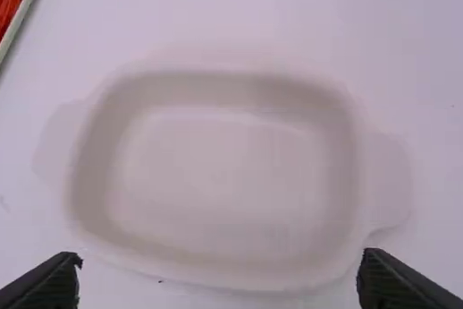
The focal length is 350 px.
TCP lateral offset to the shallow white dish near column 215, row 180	left 0.3 centimetres
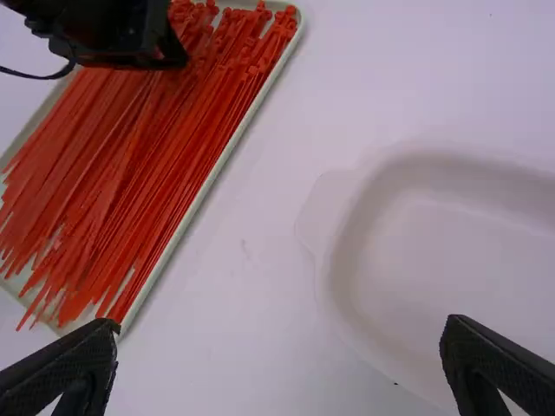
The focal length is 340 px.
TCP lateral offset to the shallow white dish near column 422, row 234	right 9.8 centimetres
